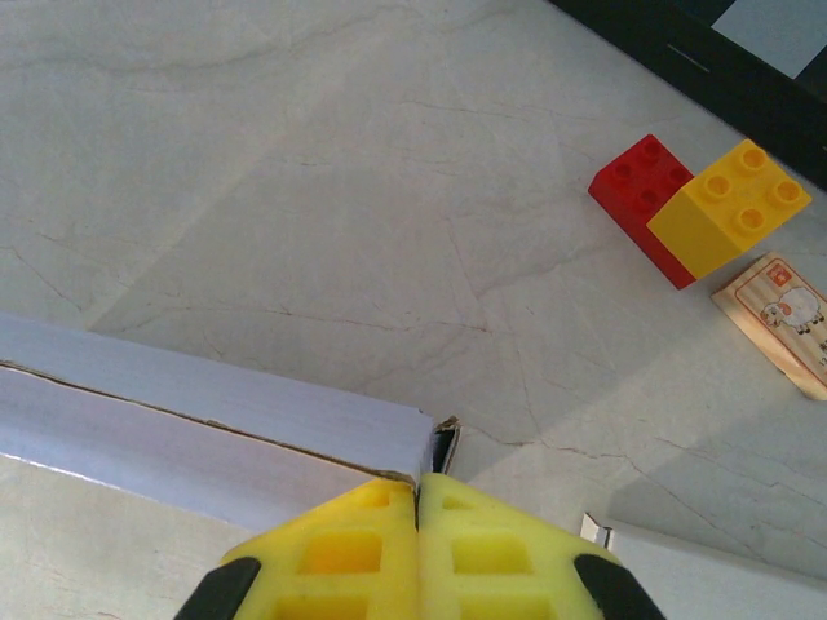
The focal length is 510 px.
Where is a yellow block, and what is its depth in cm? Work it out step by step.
Pixel: (742, 196)
Edges: (700, 174), (754, 244)
Apparent span = √((754 - 700)² + (244 - 174)²) = 88 px
Real span ≈ 3.1 cm
Depth = focal length × real span / apparent span = 510 × 3.1 / 88 = 18.0 cm
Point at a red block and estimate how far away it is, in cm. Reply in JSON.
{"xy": [644, 177], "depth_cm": 22.3}
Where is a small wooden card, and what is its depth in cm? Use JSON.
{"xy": [777, 309], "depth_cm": 21.2}
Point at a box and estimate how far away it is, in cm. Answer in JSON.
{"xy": [695, 581], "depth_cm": 18.6}
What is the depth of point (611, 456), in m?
0.222
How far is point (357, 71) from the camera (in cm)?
27.5
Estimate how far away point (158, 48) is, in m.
0.295
